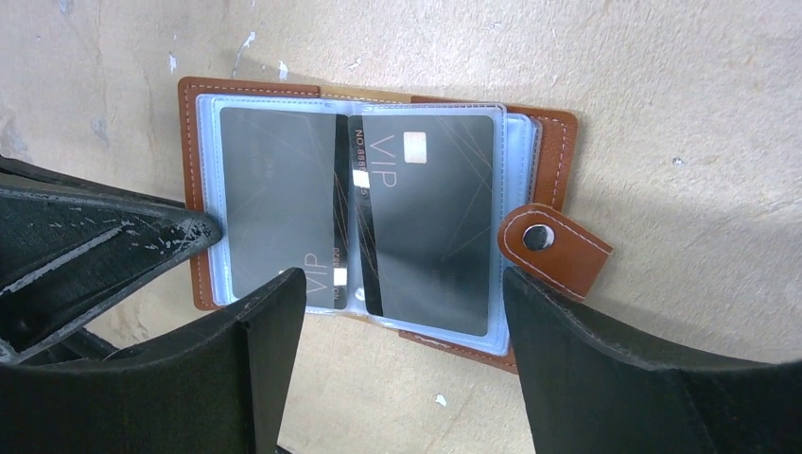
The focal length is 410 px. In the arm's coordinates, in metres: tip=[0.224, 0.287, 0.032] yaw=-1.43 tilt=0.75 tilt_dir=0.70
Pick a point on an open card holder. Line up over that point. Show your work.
Open card holder: pixel (553, 143)
Where the gripper would land: (417, 266)
Offset right in the picture ~ 0.045 m
Offset up in the picture ~ 0.047 m
Picture right, in the arm's axes = (cos(yaw), sin(yaw)) = (cos(-1.43), sin(-1.43)) = (0.140, -0.990)
Picture up, in the arm's axes = (-sin(yaw), cos(yaw)) = (0.990, 0.140)
Move = offset right * picture right + offset up * picture up = 0.045 * (0.140, -0.990) + 0.047 * (0.990, 0.140) = (0.053, -0.038) m
Target = tip + move = (0.224, 0.287) + (0.053, -0.038) = (0.277, 0.249) m
Distance to move = sqrt(0.053**2 + (-0.038)**2) = 0.065 m
Lined up already (within 0.02 m)? 0.065 >= 0.02, so no
